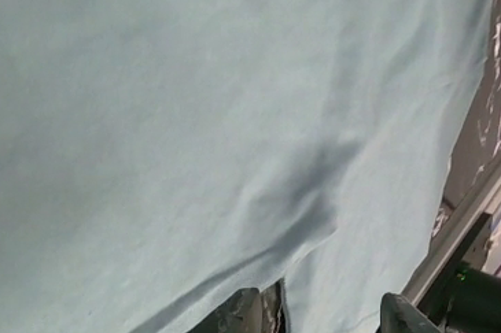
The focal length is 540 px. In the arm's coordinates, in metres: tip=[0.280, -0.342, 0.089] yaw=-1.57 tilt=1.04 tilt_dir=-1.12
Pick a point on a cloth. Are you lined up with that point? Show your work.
Cloth: at (162, 106)
Spot straight below the gripper: (138, 233)
Gap right in the image ≈ 0.017 m
Gap up in the image ≈ 0.041 m
Image right, in the arm's axes = (cos(yaw), sin(yaw)) = (cos(-1.57), sin(-1.57)) = (0.001, -1.000)
Image up, in the arm's axes = (-sin(yaw), cos(yaw)) = (1.000, 0.001)
Move = gap right · image right + gap up · image up = 0.017 · (0.001, -1.000) + 0.041 · (1.000, 0.001) = (0.041, -0.017) m
Goal = tip + move = (0.280, -0.342) + (0.041, -0.017) = (0.321, -0.359) m
Length of the move = √(0.041² + (-0.017)²) = 0.044 m
Lined up (within 0.02 m)? 0.044 ≥ 0.02, so no
